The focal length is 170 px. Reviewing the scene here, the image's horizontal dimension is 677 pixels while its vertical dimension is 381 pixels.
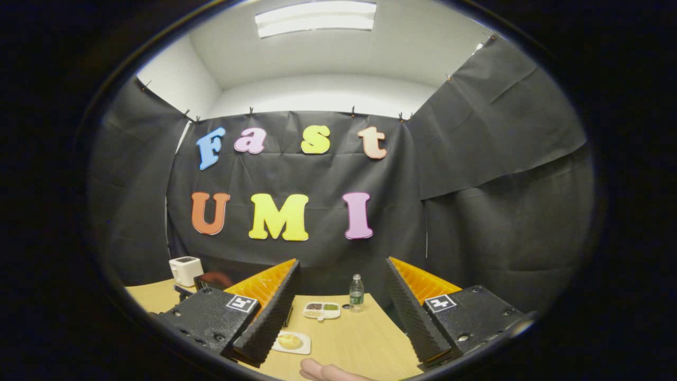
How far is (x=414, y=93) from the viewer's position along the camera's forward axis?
1.901m

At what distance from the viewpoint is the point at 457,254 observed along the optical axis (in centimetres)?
63.7

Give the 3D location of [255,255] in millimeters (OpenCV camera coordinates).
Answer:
(-500, 415, 848)

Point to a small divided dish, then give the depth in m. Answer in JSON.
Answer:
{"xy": [321, 310], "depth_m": 0.583}

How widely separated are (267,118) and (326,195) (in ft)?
2.776

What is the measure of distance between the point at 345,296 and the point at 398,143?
1.190 meters

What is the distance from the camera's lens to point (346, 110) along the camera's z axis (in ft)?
4.172

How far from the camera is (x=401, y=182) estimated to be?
107.1 cm

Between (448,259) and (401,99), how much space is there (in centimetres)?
210.9

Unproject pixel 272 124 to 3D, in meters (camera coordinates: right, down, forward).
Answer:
(-0.517, -0.596, 1.120)

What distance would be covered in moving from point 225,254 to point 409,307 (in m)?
1.106

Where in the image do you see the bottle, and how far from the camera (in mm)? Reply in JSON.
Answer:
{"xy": [356, 291], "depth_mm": 586}

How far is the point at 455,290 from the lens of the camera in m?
0.075

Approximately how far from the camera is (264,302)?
0.257 feet

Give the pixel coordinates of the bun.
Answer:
[290, 341]

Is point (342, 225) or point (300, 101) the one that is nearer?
point (342, 225)

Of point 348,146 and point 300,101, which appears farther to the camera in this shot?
point 300,101

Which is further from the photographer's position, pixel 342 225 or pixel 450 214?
pixel 342 225

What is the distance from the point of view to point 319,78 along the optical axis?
1.886 metres

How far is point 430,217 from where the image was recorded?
919mm
